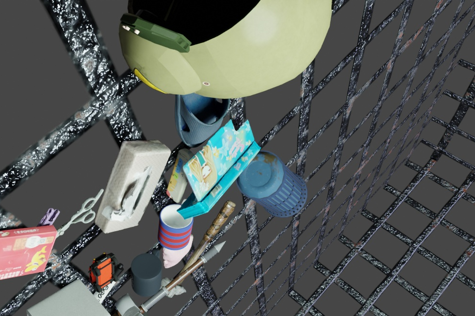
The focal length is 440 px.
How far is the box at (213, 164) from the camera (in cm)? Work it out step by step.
Opposite edges: (251, 127), (177, 211)
True span across the line of sight ≈ 23.8 cm
Span in the image = √((251 − 177)² + (211 − 127)²) = 112 px
Distance from the camera = focal length × true span ÷ span in the image = 440 × 23.8 ÷ 112 = 93.5 cm
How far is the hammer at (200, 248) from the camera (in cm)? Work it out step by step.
Opposite edges: (233, 202), (167, 293)
True span across the line of sight ≈ 31.2 cm
Span in the image = √((233 − 167)² + (293 − 202)²) = 112 px
Distance from the camera = focal length × true span ÷ span in the image = 440 × 31.2 ÷ 112 = 122.6 cm
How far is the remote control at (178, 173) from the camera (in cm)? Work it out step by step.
Opposite edges: (187, 148), (173, 200)
True span across the line of sight ≈ 11.2 cm
Span in the image = √((187 − 173)² + (200 − 148)²) = 54 px
Distance from the camera = focal length × true span ÷ span in the image = 440 × 11.2 ÷ 54 = 91.3 cm
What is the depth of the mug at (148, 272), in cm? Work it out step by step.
Opposite edges: (146, 252), (146, 296)
True span across the line of sight ≈ 10.4 cm
Span in the image = 296 − 252 = 44 px
Distance from the camera = focal length × true span ÷ span in the image = 440 × 10.4 ÷ 44 = 104.0 cm
